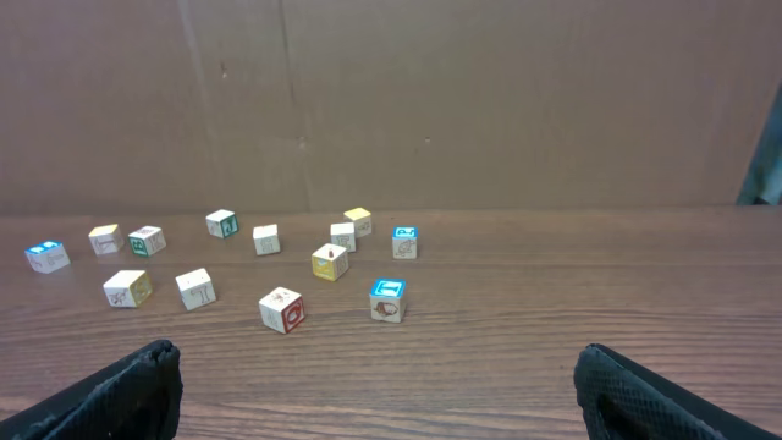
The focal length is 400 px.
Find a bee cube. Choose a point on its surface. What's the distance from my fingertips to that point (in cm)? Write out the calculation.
Where the fingertips would meet: pixel (386, 364), depth: about 9.5 cm
Bee cube: pixel (386, 295), depth: about 38.4 cm
Ahead = object depth - fingertip depth = 38.4 - 9.5 = 28.9 cm
Right of the fingertips: about 0.0 cm
Down from the fingertips: about 3.9 cm
Straight-line distance = sqrt(ahead^2 + right^2 + down^2) = sqrt(28.9^2 + 0.0^2 + 3.9^2) = 29.2 cm
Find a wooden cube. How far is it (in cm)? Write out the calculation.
Location: (281, 306)
Edges: (265, 323), (300, 295)
Apparent size = sqrt((300 - 265)^2 + (323 - 295)^2) = 45 px
Actual size: about 4.4 cm
Depth = focal length * actual size / apparent size = 400 * 4.4 / 45 = 39.1 cm
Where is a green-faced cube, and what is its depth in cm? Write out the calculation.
Location: (221, 220)
Edges: (209, 230), (236, 217)
Apparent size = sqrt((236 - 209)^2 + (230 - 217)^2) = 30 px
Actual size: about 4.3 cm
Depth = focal length * actual size / apparent size = 400 * 4.3 / 30 = 57.3 cm
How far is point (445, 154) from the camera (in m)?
0.601
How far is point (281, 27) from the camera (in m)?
0.542
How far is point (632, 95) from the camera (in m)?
0.544
